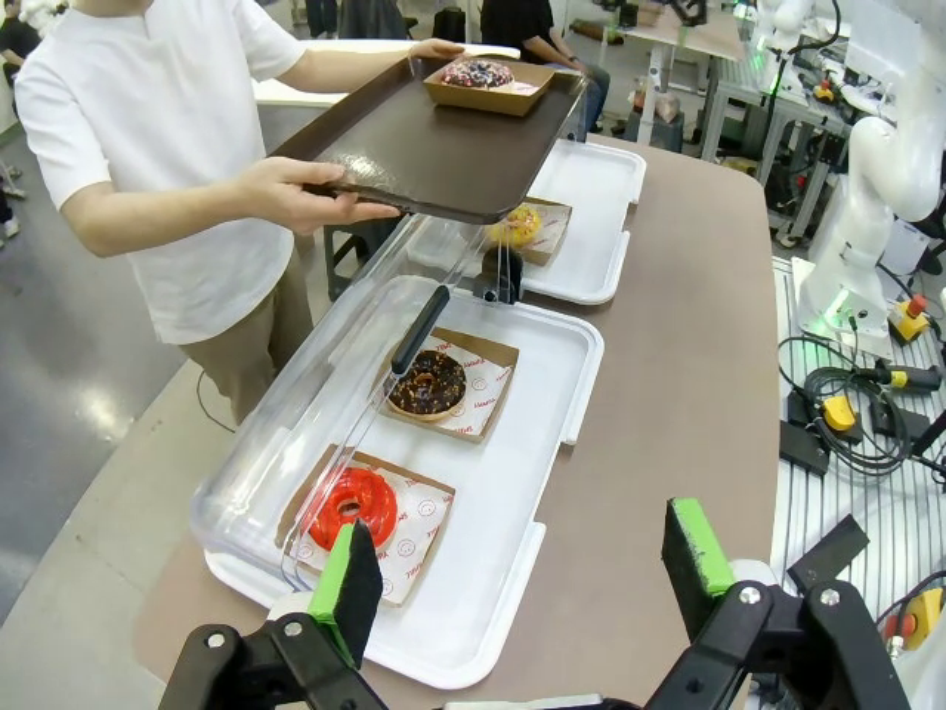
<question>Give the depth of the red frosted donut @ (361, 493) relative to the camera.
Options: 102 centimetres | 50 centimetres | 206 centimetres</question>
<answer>50 centimetres</answer>
